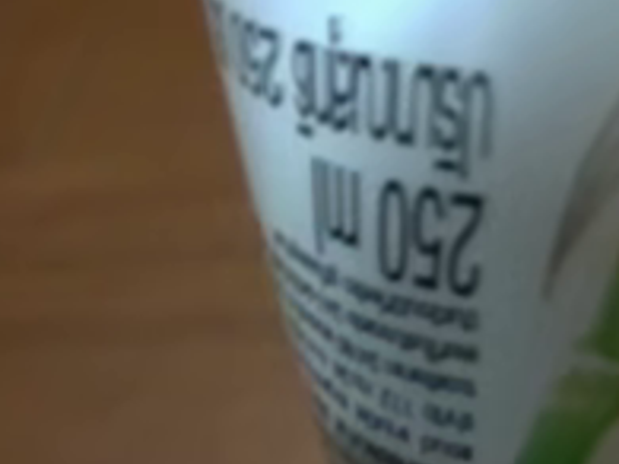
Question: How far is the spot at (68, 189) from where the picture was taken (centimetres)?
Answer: ~34.5 centimetres

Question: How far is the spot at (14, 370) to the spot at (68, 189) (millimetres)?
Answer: ~57 millimetres

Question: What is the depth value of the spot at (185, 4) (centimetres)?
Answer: ~34.4 centimetres

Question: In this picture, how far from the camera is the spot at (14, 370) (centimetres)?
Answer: ~33.8 centimetres

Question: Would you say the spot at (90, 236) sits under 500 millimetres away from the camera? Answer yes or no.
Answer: Yes

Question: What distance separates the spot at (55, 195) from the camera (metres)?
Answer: ~0.346 metres

